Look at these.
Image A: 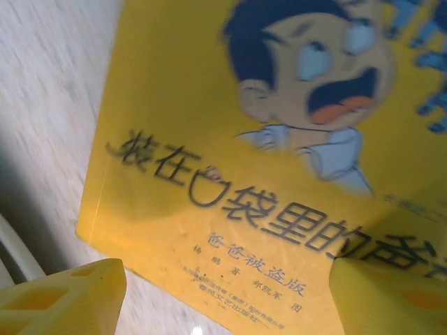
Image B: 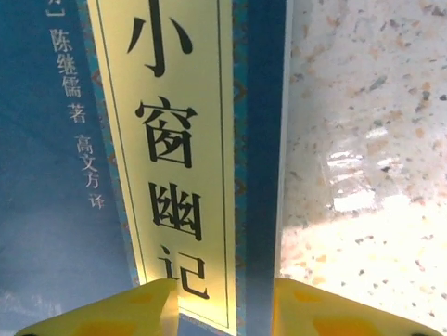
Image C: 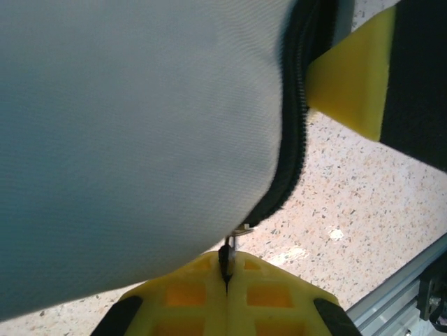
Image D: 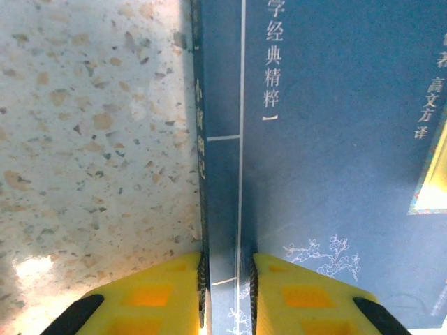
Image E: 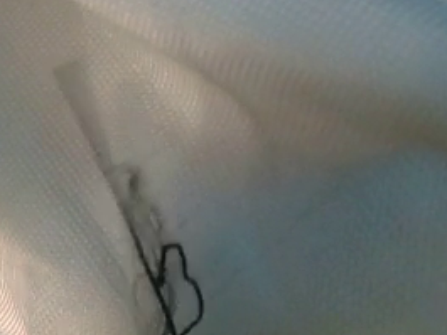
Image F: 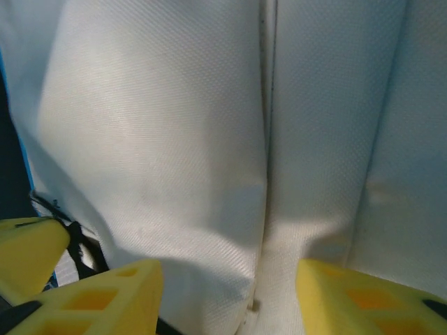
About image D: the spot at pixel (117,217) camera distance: 7.6 centimeters
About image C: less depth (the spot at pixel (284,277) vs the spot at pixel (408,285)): The spot at pixel (284,277)
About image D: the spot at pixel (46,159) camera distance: 6.4 centimeters
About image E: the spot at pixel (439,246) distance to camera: 10.9 centimeters
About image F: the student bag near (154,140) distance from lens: 9.8 centimeters
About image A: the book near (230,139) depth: 8.5 centimeters
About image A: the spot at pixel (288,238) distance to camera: 9.1 centimeters
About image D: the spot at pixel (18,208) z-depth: 6.5 centimeters
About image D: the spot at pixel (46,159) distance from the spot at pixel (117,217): 2.3 centimeters
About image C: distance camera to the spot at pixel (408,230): 26.4 centimeters
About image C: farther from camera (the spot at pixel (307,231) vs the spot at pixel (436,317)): The spot at pixel (436,317)
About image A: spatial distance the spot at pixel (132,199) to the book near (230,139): 4.8 centimeters
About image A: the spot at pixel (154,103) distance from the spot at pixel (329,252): 7.5 centimeters
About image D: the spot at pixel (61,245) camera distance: 7.3 centimeters
